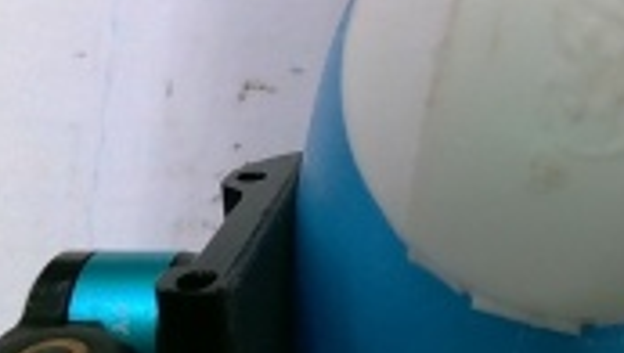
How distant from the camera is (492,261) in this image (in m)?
0.069

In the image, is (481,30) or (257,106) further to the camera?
(257,106)

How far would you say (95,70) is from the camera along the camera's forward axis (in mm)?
333

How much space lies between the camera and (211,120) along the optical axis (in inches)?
12.63

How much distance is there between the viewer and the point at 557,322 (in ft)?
0.232

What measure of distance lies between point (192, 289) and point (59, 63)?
27.5 cm

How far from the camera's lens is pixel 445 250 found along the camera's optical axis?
70mm

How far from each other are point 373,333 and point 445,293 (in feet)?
0.036

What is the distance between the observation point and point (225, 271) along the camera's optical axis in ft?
0.265

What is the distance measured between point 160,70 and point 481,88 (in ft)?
0.899

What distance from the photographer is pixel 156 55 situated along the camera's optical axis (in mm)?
328

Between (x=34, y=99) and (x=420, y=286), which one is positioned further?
(x=34, y=99)

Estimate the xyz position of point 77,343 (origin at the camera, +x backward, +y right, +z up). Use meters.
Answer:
(-0.077, -0.021, -0.016)

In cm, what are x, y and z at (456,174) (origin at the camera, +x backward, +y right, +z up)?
(-6.7, 1.3, 0.0)

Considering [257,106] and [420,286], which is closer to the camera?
[420,286]

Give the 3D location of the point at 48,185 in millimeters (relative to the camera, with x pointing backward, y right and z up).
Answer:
(-332, -101, -4)

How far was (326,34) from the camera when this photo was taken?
31.4 cm

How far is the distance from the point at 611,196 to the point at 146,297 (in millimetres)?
50

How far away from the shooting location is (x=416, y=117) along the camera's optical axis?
0.241 feet
